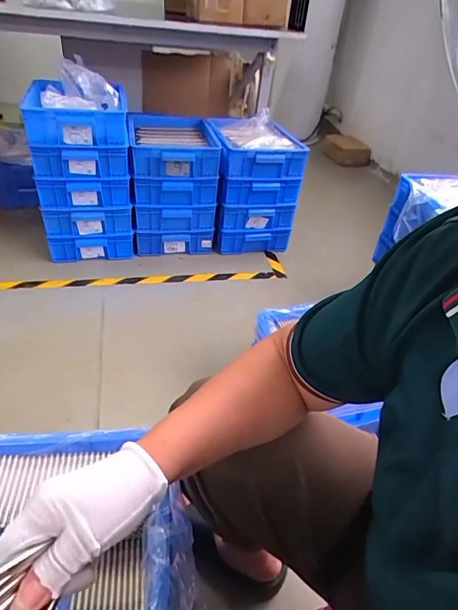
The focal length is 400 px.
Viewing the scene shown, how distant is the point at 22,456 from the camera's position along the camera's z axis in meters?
0.567

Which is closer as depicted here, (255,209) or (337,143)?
(255,209)

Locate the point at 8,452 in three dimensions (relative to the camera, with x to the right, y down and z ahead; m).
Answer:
(-0.308, 0.206, 0.563)

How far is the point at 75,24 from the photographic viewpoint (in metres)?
1.220

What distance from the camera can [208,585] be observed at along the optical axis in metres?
0.691

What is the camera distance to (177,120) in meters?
1.530

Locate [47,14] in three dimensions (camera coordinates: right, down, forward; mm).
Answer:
(-526, -844, 1169)

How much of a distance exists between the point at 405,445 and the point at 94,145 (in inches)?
48.44

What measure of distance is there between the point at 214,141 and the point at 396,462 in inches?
51.90

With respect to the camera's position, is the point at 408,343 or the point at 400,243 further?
the point at 400,243

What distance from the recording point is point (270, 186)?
1.434 metres

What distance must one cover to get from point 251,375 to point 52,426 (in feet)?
4.336

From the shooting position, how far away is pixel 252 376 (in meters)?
0.409

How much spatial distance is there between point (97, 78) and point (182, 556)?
127.4 cm

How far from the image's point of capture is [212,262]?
1539 millimetres

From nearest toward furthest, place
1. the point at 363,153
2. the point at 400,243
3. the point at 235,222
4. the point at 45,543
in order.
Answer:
1. the point at 45,543
2. the point at 400,243
3. the point at 235,222
4. the point at 363,153

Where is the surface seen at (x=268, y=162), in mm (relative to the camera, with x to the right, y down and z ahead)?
(135, -489, 1383)

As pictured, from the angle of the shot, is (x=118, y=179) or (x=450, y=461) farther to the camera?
(x=118, y=179)

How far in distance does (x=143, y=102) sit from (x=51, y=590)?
7.135 feet

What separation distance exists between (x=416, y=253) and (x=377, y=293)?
40 mm

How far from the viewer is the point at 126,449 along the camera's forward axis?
0.314 m

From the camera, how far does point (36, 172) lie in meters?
1.225

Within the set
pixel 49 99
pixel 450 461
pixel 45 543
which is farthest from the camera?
pixel 49 99
